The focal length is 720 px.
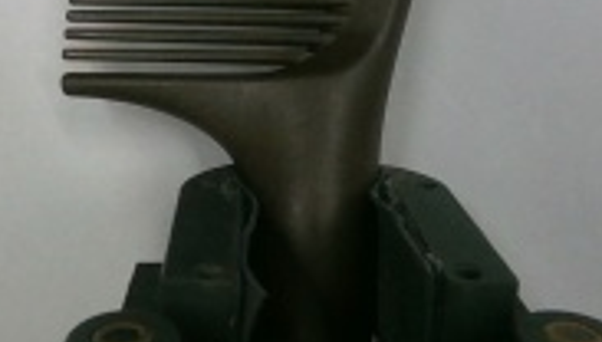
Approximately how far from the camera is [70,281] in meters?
0.11

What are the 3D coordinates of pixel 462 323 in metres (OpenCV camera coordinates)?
(0.016, 0.015, 0.071)

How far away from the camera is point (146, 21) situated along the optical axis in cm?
8.9

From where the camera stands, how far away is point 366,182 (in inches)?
3.53

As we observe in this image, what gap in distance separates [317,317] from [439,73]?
0.04 metres

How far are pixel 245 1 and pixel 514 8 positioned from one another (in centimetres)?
4.7

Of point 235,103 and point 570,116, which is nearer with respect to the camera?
point 235,103

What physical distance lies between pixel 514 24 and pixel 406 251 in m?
0.05

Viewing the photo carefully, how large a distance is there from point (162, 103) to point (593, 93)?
6.7cm

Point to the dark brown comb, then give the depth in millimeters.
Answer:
[301, 1], 87 millimeters

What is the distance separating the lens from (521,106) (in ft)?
0.37

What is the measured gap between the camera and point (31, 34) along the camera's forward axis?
0.358 feet

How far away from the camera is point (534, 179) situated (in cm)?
11.4

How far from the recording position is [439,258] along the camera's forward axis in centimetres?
7.3

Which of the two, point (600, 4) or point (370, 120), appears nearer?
point (370, 120)

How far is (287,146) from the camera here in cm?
8.7

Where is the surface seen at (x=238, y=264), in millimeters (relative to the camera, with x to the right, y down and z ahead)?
(-6, 10, 73)
